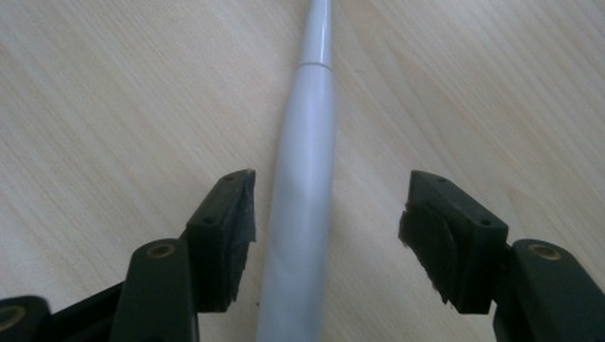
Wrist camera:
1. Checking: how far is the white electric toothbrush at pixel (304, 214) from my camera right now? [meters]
0.128 meters
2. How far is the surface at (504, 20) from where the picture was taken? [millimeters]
178 millimeters
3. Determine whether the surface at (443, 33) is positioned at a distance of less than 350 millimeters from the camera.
yes
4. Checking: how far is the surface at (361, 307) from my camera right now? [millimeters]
147 millimeters
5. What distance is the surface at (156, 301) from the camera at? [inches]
2.1 inches
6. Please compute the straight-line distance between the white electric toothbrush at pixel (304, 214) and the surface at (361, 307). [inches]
2.3 inches
